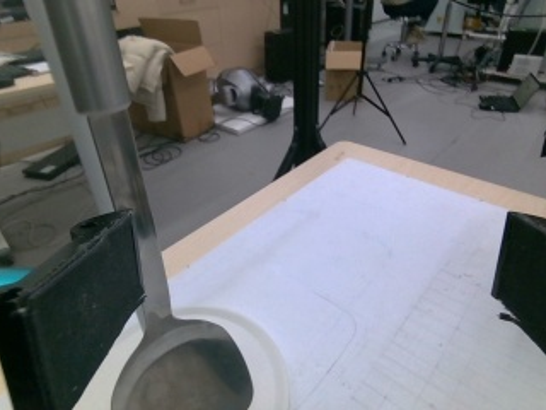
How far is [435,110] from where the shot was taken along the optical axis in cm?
268.9

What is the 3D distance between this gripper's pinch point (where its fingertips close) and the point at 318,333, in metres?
0.32

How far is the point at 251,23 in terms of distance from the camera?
3201mm

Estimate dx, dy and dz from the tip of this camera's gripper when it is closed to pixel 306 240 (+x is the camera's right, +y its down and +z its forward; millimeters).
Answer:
(36, 43, 418)

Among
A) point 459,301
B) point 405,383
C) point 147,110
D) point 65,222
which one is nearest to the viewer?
point 405,383

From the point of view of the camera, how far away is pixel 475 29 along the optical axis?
408.5cm

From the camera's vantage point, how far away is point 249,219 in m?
0.58

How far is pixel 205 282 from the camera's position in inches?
18.54

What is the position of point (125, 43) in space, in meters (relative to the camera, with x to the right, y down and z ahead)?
(-0.800, -0.875, 2.012)

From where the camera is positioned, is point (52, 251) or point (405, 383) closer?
point (405, 383)

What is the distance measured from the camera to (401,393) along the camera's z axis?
1.125 ft

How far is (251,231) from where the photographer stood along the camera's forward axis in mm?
553

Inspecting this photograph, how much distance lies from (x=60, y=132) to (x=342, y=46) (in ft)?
6.72

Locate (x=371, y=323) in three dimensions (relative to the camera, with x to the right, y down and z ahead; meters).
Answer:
(0.109, 0.132, 0.410)

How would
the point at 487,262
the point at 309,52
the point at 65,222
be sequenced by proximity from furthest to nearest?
the point at 65,222 → the point at 309,52 → the point at 487,262

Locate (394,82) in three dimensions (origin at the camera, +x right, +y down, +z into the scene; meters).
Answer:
(1.085, -1.085, 3.262)

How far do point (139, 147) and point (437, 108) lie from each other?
2.13m

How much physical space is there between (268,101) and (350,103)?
2.281 feet

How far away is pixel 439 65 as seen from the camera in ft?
11.79

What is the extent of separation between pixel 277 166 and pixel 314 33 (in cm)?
80.7

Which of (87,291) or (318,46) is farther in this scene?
(318,46)

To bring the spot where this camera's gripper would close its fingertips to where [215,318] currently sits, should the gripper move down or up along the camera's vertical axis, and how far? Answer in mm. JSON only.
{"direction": "down", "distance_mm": 119}

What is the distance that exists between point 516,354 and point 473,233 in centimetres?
19.9

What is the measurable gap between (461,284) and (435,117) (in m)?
2.43

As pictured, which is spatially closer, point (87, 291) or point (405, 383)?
point (87, 291)

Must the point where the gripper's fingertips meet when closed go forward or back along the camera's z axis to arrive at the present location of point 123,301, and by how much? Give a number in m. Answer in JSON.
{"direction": "back", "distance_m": 0.028}

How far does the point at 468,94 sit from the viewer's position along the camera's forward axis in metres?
2.95
